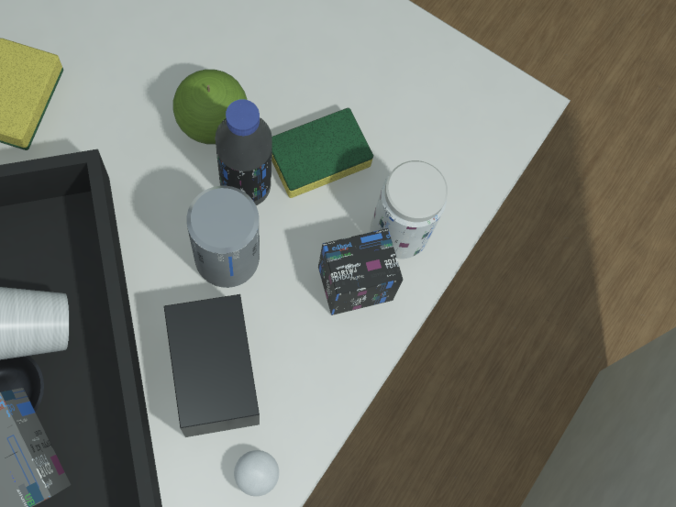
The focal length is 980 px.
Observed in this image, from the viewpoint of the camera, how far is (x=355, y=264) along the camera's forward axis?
93.2 centimetres

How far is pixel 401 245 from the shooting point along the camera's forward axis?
973 mm

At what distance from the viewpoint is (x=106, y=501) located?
3.024ft

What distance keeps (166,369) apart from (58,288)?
0.137 m

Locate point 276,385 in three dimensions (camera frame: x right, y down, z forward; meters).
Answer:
(-0.061, 0.131, 0.970)

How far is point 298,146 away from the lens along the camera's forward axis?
3.350 feet

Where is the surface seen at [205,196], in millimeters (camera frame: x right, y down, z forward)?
(-121, -52, 896)

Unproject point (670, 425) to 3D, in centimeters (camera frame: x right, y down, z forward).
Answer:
(39.4, 20.4, 115.3)

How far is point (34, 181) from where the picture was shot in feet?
3.156

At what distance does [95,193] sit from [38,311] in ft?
0.410

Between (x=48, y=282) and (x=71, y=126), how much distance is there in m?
0.174

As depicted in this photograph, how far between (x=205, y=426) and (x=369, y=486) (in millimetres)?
807

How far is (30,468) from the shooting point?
0.836 meters

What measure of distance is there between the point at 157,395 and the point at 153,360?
0.035m

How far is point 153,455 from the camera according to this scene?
93.5 cm

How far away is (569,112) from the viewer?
1.904m

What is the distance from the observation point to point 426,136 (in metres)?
1.066

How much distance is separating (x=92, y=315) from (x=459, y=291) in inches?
36.47
